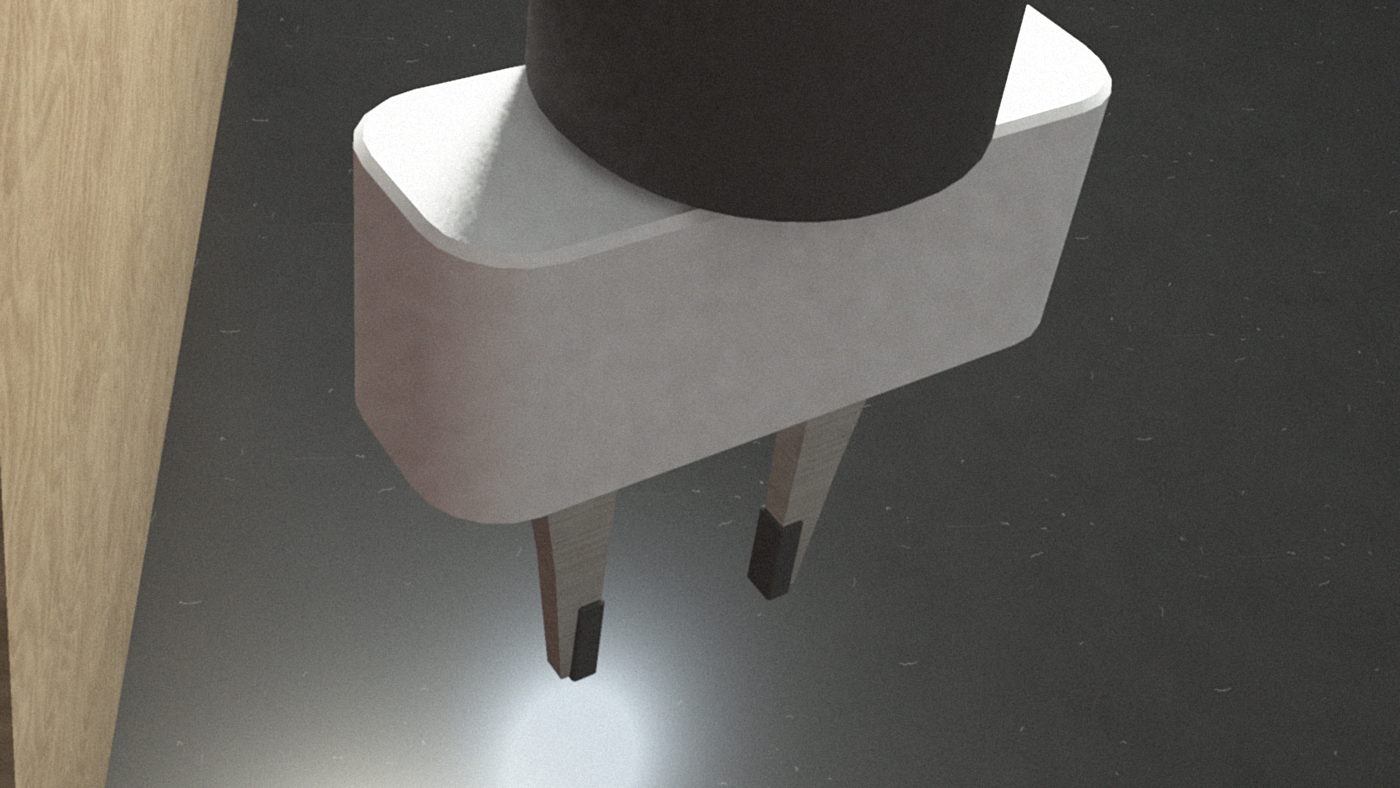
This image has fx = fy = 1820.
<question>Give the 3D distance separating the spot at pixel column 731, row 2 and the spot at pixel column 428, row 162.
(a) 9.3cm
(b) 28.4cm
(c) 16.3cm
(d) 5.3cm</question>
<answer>(d) 5.3cm</answer>
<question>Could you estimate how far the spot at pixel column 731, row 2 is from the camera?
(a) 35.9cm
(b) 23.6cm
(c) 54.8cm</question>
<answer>(b) 23.6cm</answer>
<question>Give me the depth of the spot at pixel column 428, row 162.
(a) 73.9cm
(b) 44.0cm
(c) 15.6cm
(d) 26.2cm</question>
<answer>(d) 26.2cm</answer>
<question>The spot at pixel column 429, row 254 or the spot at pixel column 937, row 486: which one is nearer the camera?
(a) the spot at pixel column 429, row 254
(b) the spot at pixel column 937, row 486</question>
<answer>(a) the spot at pixel column 429, row 254</answer>
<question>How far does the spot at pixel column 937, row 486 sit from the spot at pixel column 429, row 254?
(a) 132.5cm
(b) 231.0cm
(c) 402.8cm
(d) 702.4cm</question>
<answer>(a) 132.5cm</answer>
